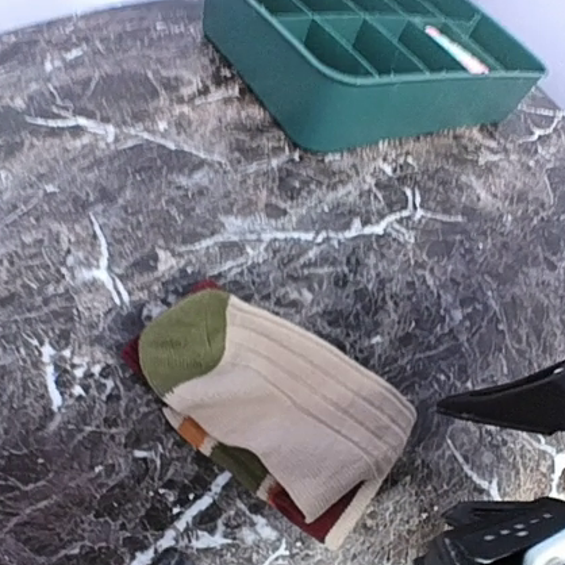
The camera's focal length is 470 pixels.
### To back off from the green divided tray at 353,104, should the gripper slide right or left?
Left

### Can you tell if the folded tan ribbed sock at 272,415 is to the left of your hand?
Yes

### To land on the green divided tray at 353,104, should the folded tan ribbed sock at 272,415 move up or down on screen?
Up

